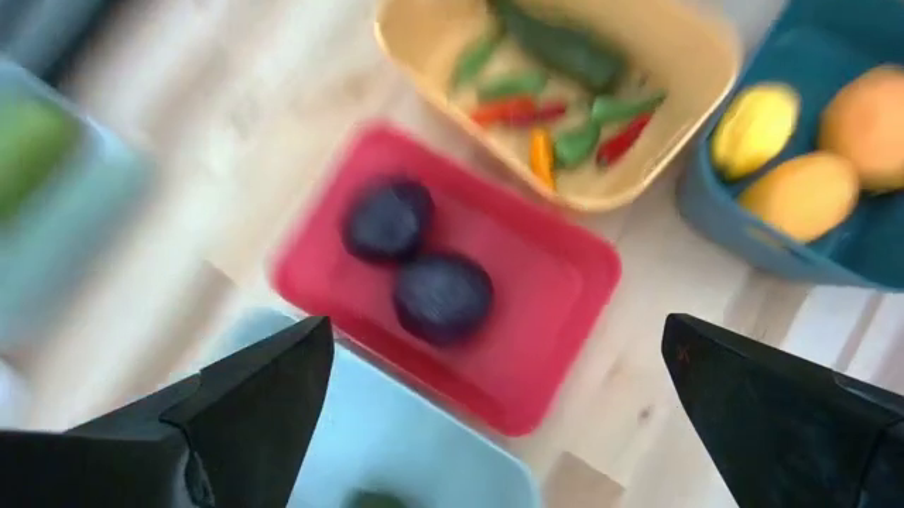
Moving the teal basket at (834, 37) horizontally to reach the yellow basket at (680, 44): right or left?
left

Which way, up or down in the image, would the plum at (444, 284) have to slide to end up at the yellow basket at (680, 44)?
up

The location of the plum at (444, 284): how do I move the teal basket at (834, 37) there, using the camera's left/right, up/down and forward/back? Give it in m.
0.286 left; 0.180 down; 0.044 back

